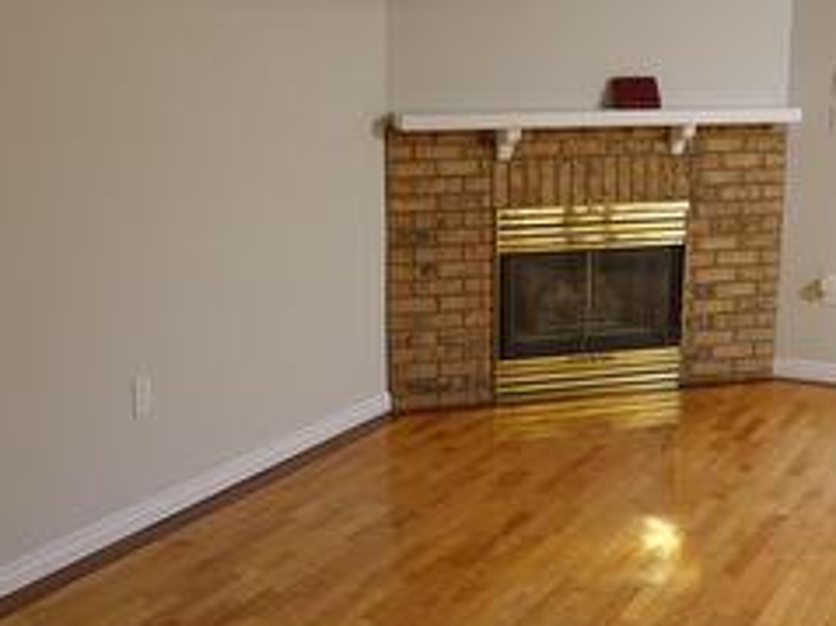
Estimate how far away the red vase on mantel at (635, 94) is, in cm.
515.6
